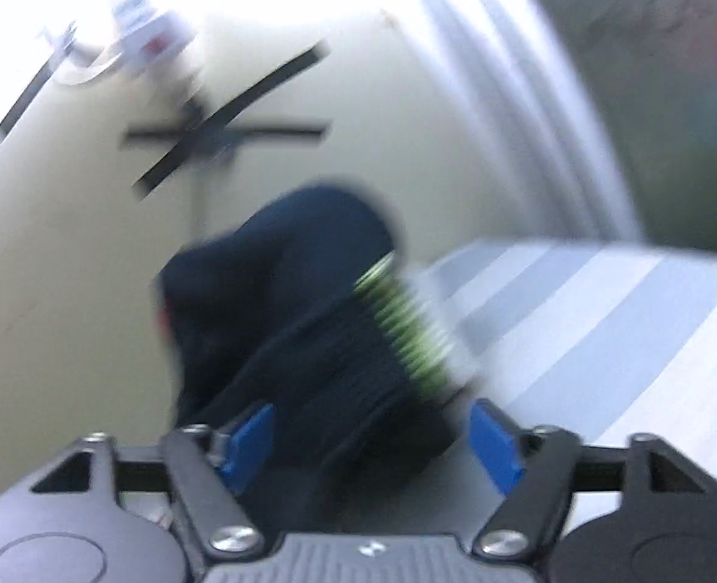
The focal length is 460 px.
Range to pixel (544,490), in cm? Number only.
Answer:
7
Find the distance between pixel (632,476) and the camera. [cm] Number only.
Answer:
7
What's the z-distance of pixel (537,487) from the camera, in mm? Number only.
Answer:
70
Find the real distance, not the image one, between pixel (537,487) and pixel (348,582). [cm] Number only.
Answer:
4
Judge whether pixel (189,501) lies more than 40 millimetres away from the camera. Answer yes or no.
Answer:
yes
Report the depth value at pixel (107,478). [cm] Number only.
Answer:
7
